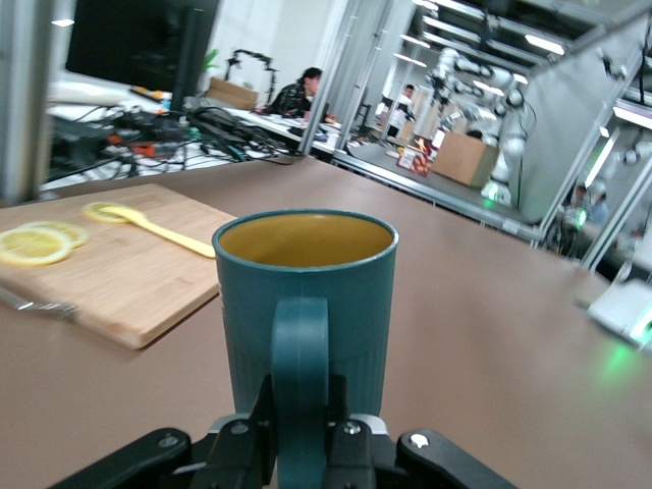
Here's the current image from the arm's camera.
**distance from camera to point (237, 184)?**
About 86.9 cm.

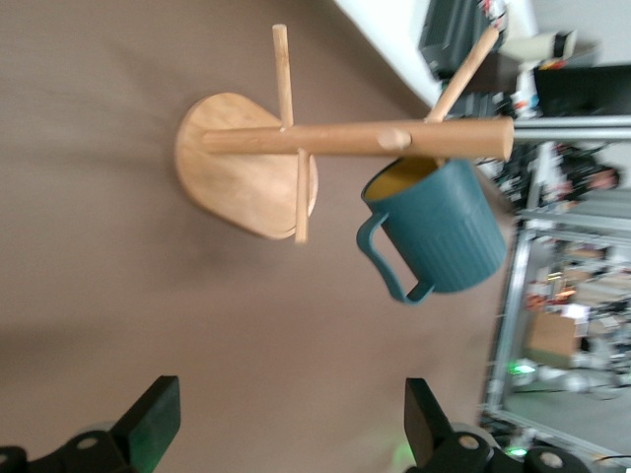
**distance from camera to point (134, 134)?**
About 33.4 cm.

